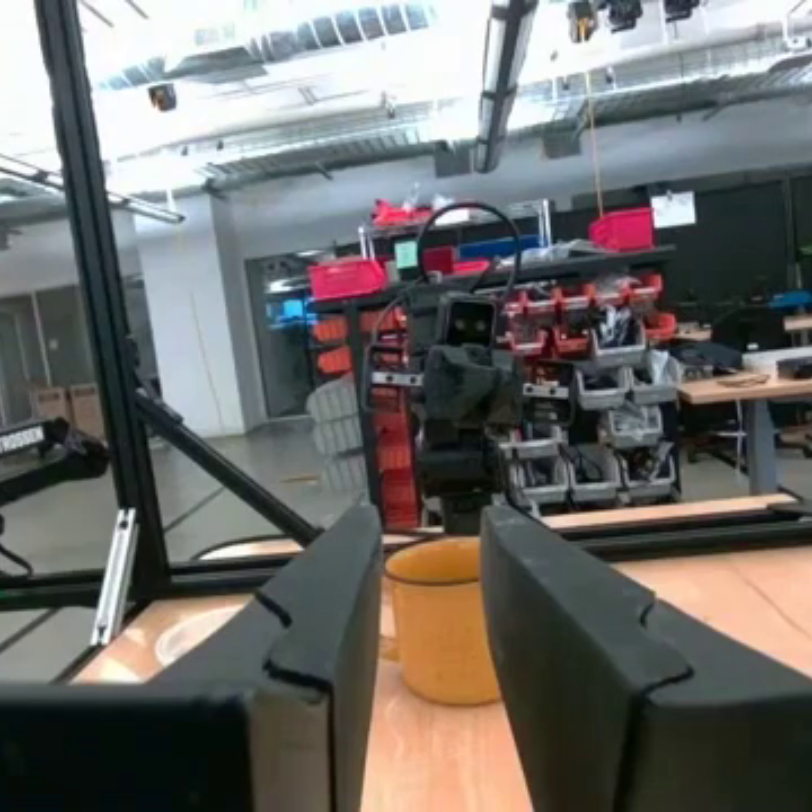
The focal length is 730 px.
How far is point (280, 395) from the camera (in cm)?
567.9
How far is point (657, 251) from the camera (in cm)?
224.7
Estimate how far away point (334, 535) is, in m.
0.09
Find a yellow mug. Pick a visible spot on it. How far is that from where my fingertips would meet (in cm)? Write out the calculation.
Where the fingertips would meet: at (426, 535), depth ~ 10.9 cm
Yellow mug: at (445, 668), depth ~ 50.8 cm
Ahead = object depth - fingertip depth = 50.8 - 10.9 = 39.9 cm
Right of the fingertips ~ 5.2 cm
Down from the fingertips ~ 16.1 cm
Straight-line distance = sqrt(ahead**2 + right**2 + down**2) = sqrt(39.9**2 + 5.2**2 + 16.1**2) = 43.3 cm
